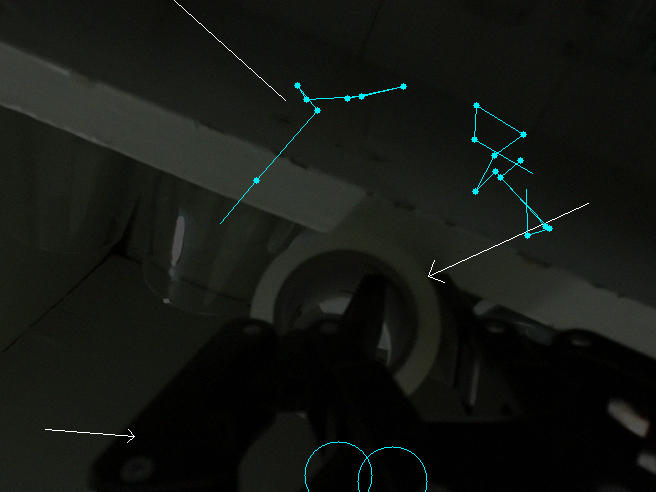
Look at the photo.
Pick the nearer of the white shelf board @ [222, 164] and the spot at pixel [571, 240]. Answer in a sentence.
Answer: The white shelf board @ [222, 164] is closer.
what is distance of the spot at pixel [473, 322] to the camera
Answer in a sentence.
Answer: The spot at pixel [473, 322] sits about 12.9 cm away.
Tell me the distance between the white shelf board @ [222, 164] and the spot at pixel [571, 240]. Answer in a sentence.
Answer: It comes to 13.5 cm.
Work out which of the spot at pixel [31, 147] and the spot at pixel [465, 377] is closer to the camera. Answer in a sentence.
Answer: The closer one is the spot at pixel [465, 377].
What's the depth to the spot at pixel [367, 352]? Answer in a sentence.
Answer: It's 11.4 cm away.
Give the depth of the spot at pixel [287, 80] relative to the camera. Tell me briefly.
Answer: About 25.6 cm from the camera.
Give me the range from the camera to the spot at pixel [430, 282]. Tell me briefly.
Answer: Depth: 15.5 cm.
